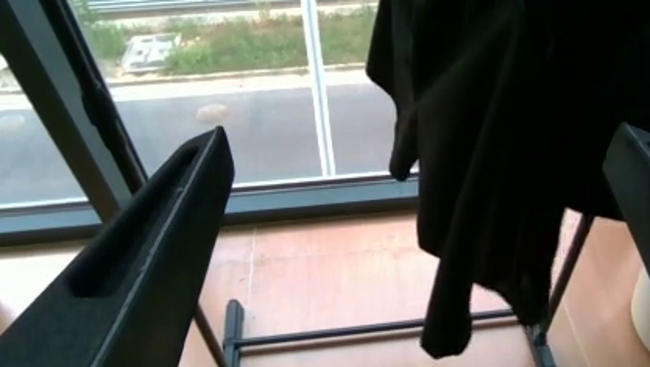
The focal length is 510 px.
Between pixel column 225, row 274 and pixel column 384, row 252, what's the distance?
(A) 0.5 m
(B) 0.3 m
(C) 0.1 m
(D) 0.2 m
(A)
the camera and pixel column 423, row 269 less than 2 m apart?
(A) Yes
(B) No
(A)
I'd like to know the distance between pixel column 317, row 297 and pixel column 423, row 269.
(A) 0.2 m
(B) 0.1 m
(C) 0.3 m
(C)
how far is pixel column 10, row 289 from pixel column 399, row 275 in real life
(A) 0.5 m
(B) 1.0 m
(B)
